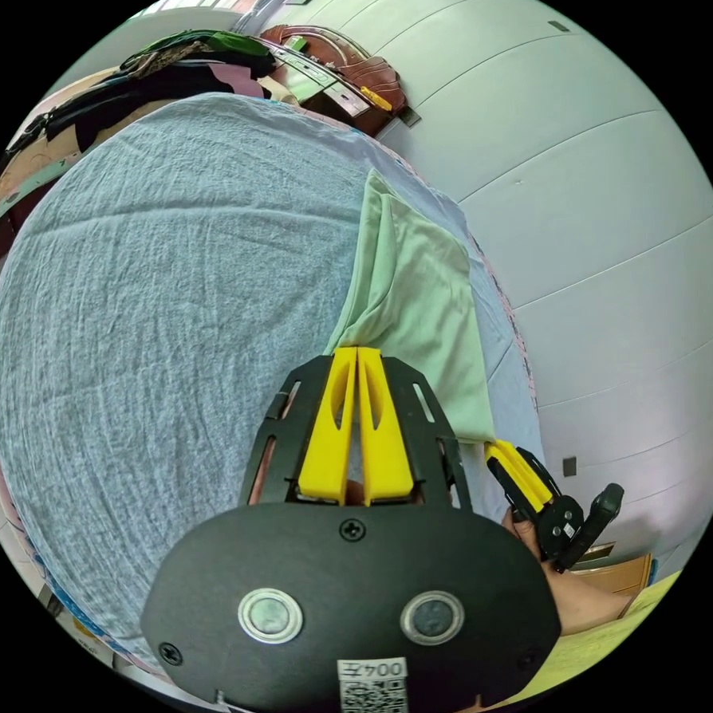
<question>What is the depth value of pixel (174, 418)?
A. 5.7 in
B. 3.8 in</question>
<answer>B. 3.8 in</answer>
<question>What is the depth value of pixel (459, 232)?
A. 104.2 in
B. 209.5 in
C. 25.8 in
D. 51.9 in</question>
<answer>C. 25.8 in</answer>
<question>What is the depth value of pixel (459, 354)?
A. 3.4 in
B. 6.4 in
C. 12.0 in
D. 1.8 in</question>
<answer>C. 12.0 in</answer>
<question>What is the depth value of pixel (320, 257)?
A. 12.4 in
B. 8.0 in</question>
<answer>B. 8.0 in</answer>
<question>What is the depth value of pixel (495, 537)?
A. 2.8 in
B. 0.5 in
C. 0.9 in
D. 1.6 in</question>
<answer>D. 1.6 in</answer>
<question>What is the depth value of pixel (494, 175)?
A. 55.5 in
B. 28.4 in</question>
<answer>B. 28.4 in</answer>
